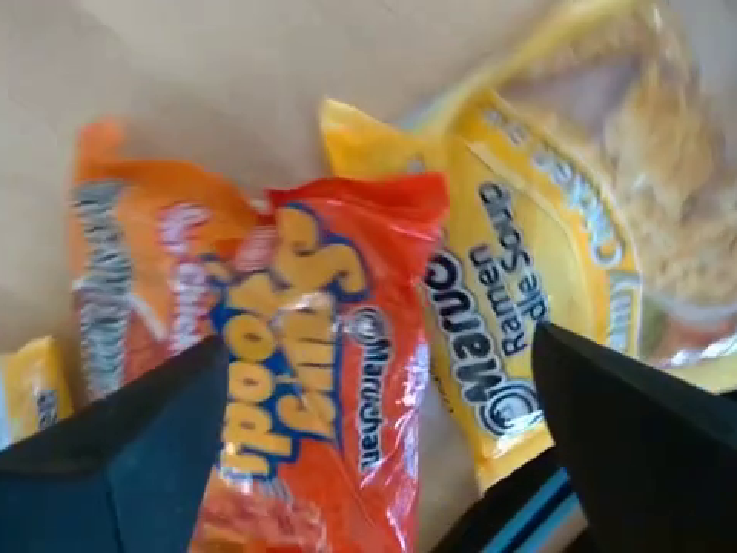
Prompt: To avoid crossing, the arm entering from the image's left edge should take which object, the crinkly orange-red packet at (318, 314) or the yellow Maruchan noodle packet at (601, 235)?
(A) the crinkly orange-red packet (B) the yellow Maruchan noodle packet
Response: (A) the crinkly orange-red packet

Prompt: Suppose wrapping paper unrolled sideways across the frame reached the yellow Maruchan noodle packet at (601, 235) first and the crinkly orange-red packet at (318, 314) second. Which edge, right or left, did it start at?
(A) left (B) right
Response: (B) right

